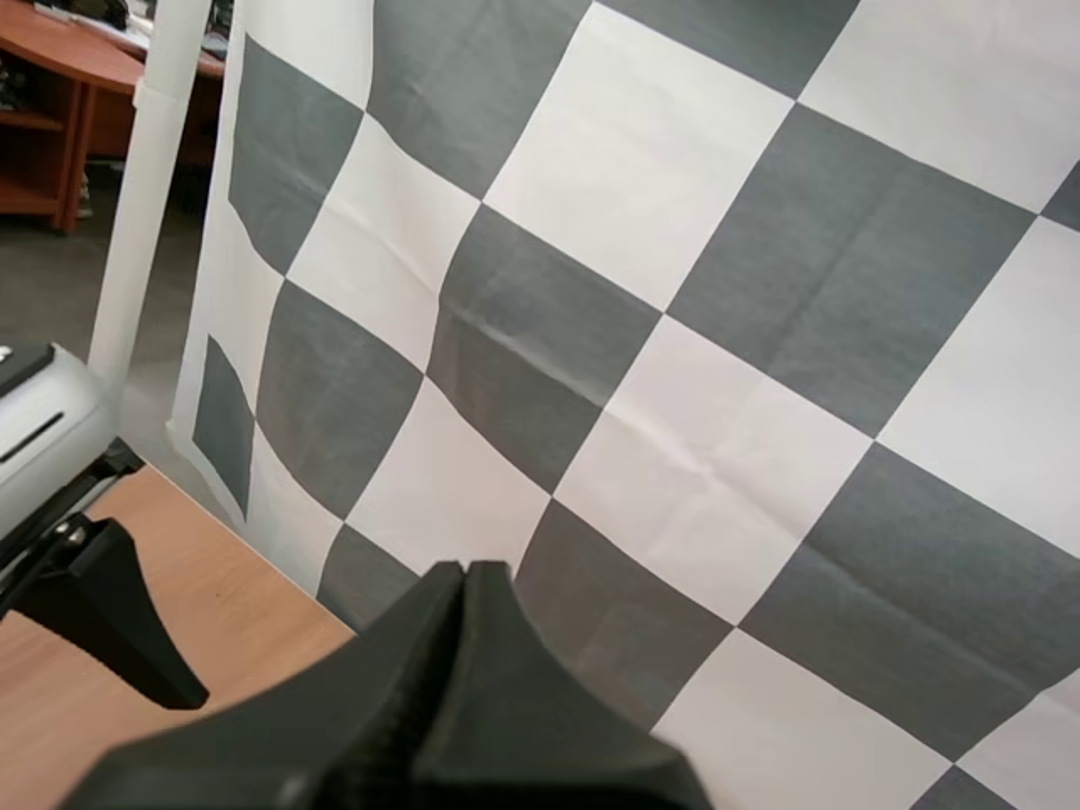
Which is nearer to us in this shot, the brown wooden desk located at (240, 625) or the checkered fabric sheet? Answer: The checkered fabric sheet
